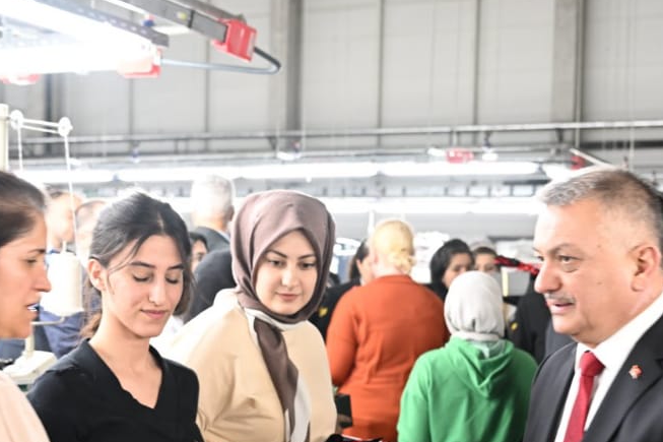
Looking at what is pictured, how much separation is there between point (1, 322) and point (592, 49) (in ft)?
36.3

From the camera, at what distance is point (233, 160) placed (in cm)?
852

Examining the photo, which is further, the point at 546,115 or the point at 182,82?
the point at 182,82

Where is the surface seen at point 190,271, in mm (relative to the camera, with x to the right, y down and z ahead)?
(-274, 101, 2002)

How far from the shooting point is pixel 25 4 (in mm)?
3002

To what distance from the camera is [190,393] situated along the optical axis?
1955 millimetres

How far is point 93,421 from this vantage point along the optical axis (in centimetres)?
177

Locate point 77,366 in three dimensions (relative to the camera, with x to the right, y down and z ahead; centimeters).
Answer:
(-45, 26, 181)

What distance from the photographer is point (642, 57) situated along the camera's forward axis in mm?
11436

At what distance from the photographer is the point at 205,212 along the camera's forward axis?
386 cm

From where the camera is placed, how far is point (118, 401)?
5.92 feet

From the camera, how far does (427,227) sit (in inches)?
559

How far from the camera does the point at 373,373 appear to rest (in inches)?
151

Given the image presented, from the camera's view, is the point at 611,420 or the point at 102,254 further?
the point at 102,254

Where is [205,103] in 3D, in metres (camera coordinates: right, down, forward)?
(-1.69, -1.56, 14.12)

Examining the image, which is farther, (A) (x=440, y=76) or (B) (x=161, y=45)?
(A) (x=440, y=76)

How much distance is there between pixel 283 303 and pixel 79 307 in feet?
4.91

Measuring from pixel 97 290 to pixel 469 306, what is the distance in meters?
1.56

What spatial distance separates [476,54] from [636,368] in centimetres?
1102

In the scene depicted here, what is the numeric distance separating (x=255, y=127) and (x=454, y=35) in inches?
114

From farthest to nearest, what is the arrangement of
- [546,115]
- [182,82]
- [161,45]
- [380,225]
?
[182,82] → [546,115] → [380,225] → [161,45]

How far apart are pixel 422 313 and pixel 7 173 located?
2.57 metres

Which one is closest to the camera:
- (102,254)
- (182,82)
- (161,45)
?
(102,254)
